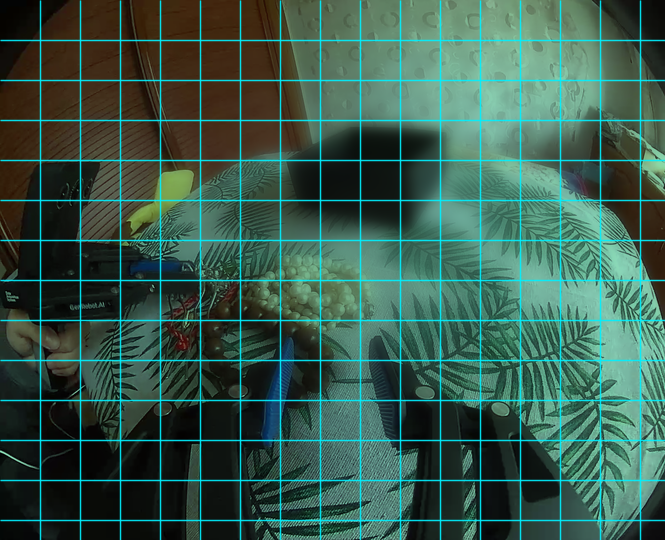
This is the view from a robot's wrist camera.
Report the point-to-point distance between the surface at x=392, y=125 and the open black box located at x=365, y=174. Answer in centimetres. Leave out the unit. 206.4
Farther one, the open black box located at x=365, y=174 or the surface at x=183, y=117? surface at x=183, y=117
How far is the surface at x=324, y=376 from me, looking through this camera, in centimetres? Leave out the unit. 12.5
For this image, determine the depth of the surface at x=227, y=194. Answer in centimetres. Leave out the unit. 35.6
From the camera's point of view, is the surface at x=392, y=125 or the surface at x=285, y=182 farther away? surface at x=392, y=125
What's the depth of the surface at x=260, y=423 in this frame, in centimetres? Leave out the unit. 6.6
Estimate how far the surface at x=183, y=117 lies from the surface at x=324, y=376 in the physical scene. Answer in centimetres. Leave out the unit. 104.6
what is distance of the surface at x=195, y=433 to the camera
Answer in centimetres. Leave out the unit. 6.2
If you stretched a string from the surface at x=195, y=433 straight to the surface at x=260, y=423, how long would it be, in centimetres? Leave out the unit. 2.3
